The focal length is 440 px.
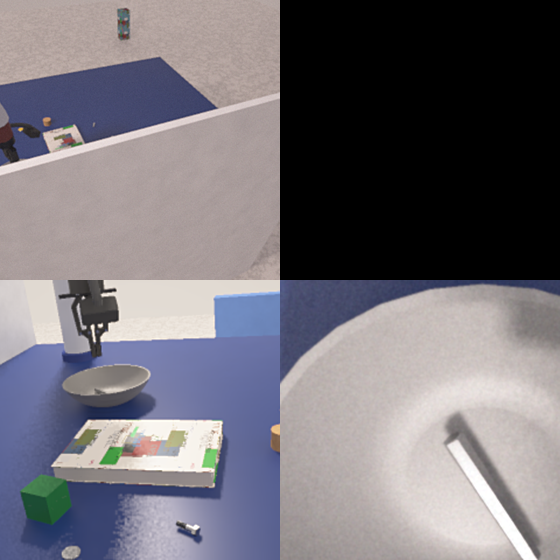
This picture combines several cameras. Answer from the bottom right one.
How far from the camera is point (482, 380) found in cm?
16.5

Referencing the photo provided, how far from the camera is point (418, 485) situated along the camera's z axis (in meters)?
0.186

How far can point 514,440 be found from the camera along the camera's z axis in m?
0.173

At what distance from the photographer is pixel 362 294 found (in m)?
0.165
